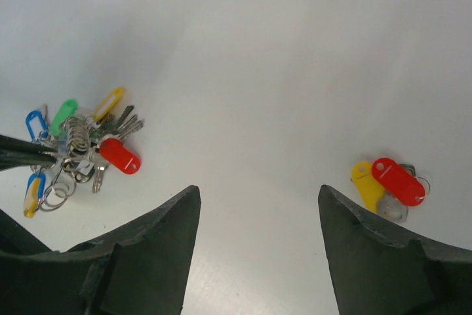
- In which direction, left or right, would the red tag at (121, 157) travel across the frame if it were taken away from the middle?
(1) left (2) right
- (1)
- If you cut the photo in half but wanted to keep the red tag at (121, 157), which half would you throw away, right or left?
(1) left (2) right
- (2)
